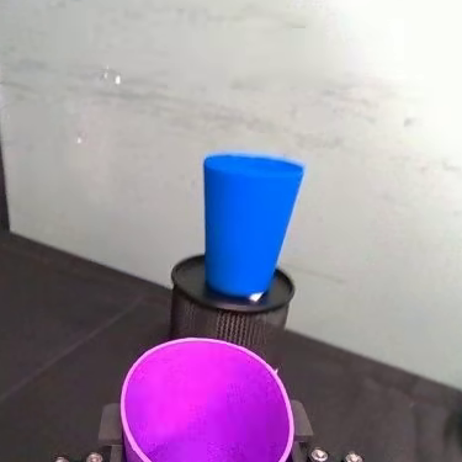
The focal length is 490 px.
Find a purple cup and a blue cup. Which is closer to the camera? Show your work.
Purple cup: at (207, 418), depth: about 17.5 cm
Blue cup: at (250, 191), depth: about 27.9 cm
Compare the depths: 17.5 < 27.9
Closer: purple cup
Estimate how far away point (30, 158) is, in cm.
97.9
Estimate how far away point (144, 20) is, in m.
0.742
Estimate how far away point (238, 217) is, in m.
0.288
